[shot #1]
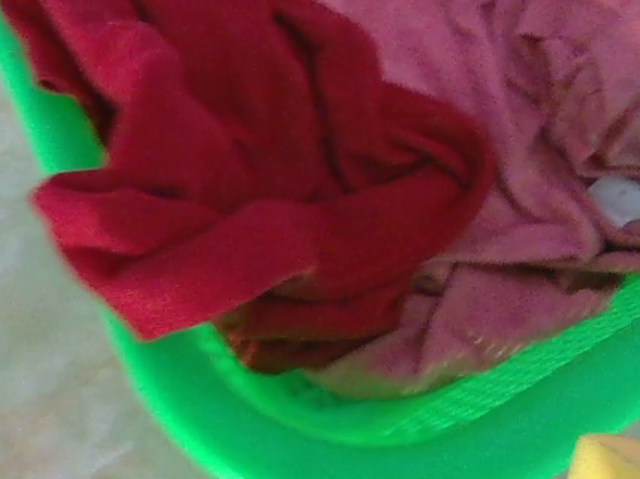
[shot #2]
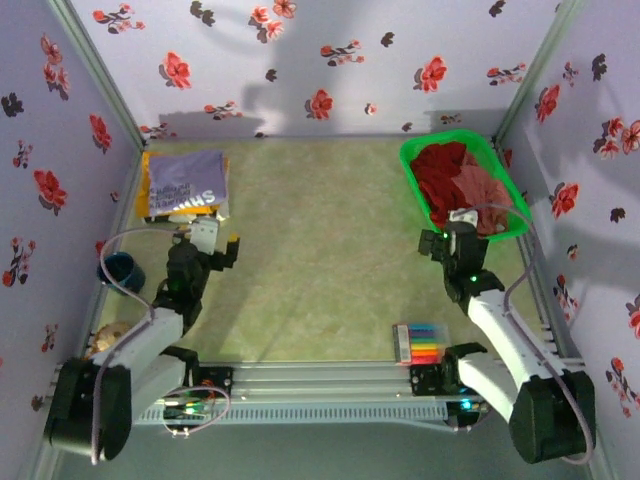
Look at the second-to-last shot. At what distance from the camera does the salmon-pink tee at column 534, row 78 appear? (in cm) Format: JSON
{"value_cm": 26}
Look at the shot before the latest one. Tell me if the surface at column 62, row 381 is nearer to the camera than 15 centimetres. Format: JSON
{"value": false}
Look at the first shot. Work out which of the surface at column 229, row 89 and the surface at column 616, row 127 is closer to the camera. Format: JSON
{"value": "surface at column 229, row 89"}
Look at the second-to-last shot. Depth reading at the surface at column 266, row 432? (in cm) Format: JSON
{"value_cm": 13}
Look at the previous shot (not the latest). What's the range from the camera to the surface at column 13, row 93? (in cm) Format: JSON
{"value_cm": 17}
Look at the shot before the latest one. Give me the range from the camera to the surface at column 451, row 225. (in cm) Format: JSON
{"value_cm": 23}
